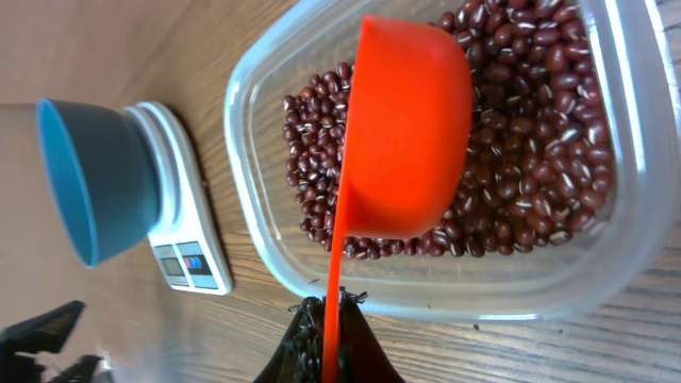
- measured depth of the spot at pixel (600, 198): 0.103 meters
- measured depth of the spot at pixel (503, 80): 0.120 meters
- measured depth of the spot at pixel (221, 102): 0.307 meters
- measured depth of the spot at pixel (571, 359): 0.154 meters
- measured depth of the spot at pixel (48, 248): 0.903 meters
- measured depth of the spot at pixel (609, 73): 0.103 meters
